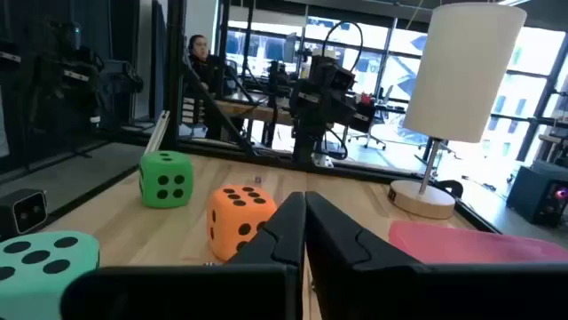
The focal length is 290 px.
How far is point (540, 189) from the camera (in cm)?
279.4
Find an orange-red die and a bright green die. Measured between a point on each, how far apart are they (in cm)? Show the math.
Orange-red die: at (241, 208), depth ≈ 36.4 cm
Bright green die: at (166, 170), depth ≈ 47.4 cm
Gap in the image plane ≈ 14.5 cm
Depth gap = 47.4 - 36.4 = 11.0 cm
Total distance = sqrt(gap in the image plane^2 + depth gap^2) = sqrt(14.5^2 + 11.0^2) = 18.2 cm
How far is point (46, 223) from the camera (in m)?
0.40
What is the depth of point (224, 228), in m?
0.36
